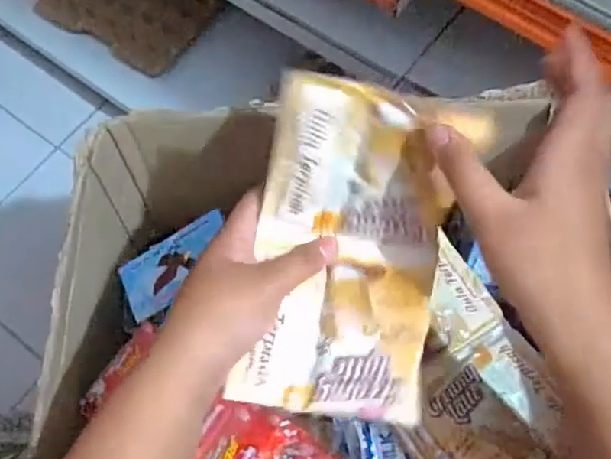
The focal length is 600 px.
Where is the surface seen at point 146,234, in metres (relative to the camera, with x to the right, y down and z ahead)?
(-0.159, 0.005, 0.597)

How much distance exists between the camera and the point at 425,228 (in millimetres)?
357

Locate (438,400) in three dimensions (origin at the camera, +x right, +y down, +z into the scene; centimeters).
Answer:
(9.7, 12.5, 43.5)

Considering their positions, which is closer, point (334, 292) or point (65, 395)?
point (334, 292)

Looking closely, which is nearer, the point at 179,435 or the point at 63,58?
the point at 179,435

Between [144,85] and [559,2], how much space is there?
780 millimetres

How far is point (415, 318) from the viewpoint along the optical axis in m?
0.350

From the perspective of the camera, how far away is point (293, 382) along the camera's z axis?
13.71 inches

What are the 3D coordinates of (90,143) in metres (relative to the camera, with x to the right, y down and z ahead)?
(-0.165, -0.066, 0.459)

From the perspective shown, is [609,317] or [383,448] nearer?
[609,317]

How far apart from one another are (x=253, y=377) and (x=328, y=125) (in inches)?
5.90

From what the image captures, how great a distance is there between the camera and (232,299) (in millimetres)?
334

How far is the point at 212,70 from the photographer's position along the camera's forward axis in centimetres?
104.2

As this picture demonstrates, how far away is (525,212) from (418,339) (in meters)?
0.101

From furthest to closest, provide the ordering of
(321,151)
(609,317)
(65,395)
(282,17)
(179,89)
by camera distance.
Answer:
1. (179,89)
2. (282,17)
3. (65,395)
4. (321,151)
5. (609,317)

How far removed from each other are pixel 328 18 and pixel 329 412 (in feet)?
1.708

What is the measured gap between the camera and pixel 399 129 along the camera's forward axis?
12.81 inches

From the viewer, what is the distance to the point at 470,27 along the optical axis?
25.96 inches

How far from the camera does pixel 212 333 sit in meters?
0.327

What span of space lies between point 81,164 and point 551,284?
340 millimetres

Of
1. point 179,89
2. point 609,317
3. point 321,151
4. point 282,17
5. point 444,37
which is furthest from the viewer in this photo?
point 179,89

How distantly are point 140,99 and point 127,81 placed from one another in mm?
46

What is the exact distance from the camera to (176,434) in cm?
31.3
